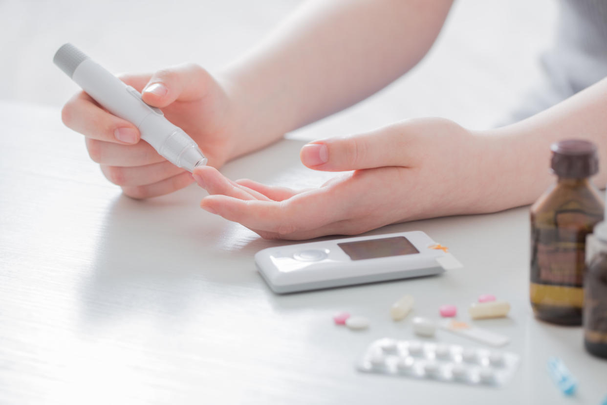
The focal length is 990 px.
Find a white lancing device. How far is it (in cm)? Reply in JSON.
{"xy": [130, 108], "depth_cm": 64.3}
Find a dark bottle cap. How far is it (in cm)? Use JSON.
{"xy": [574, 158], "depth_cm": 43.7}
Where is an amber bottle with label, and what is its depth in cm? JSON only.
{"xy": [564, 233], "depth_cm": 45.0}
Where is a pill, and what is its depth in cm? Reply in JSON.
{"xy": [488, 309], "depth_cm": 48.6}
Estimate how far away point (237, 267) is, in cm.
55.7
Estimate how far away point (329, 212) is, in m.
0.575
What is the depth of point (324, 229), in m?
0.589
